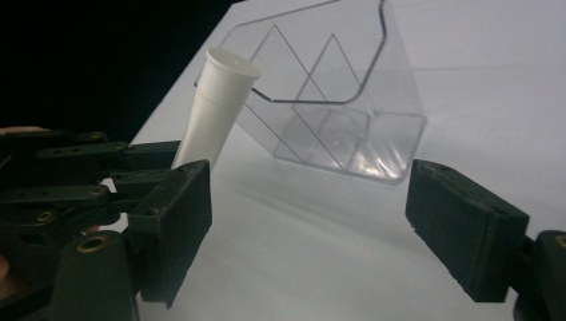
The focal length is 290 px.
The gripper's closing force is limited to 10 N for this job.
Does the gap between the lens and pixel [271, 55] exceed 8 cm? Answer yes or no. yes
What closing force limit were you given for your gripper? 10 N
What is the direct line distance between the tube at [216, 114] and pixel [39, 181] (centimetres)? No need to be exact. 12
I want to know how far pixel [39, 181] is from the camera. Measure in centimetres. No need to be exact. 16
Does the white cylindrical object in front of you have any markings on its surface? No, its visible surface looks plain white with no clear markings.
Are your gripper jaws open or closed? Open
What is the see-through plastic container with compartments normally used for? Holding and organizing small items
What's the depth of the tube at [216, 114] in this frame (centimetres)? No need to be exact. 13
